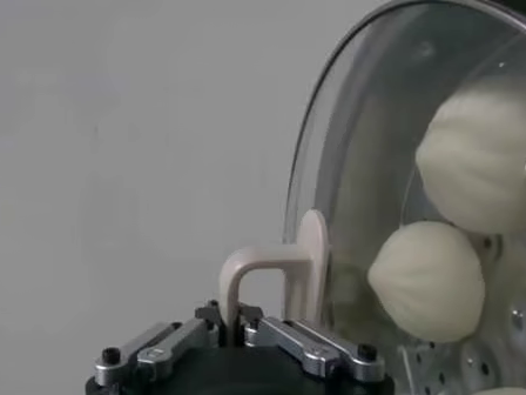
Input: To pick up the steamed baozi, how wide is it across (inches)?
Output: about 2.5 inches
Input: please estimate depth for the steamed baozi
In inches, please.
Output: about 8.9 inches
